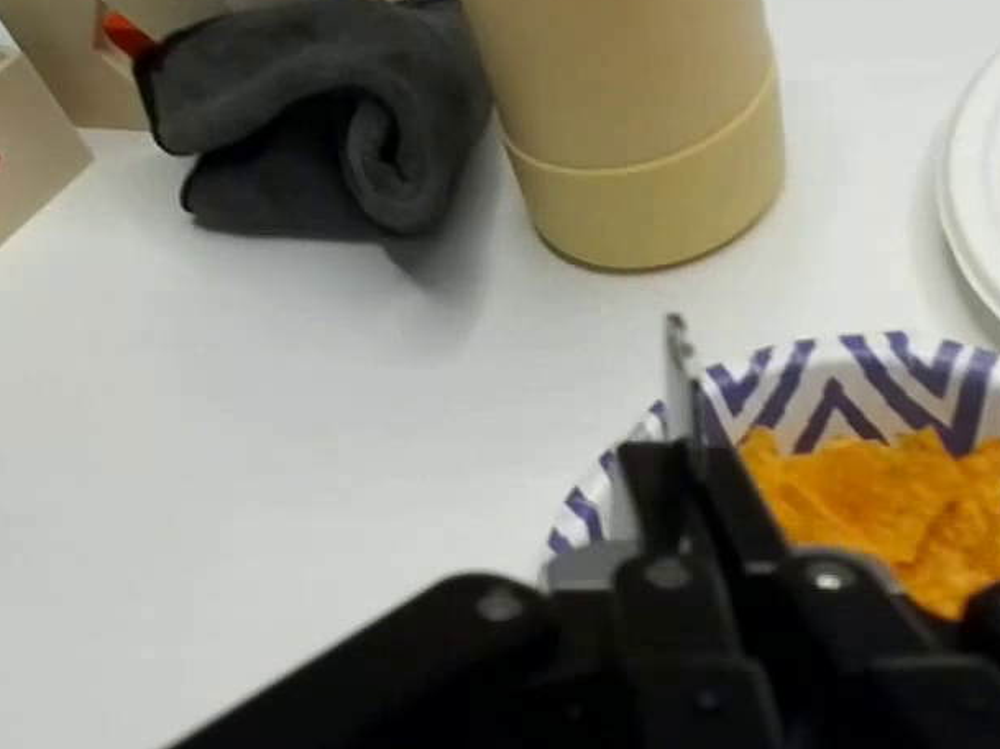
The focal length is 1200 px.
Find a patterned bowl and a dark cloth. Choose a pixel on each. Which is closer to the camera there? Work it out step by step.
Patterned bowl: pixel (826, 388), depth: about 32.4 cm
Dark cloth: pixel (322, 97), depth: about 42.8 cm
Compare the depths: 32.4 < 42.8
Closer: patterned bowl
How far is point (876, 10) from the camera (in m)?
0.468
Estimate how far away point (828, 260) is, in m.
0.393
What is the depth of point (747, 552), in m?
0.136
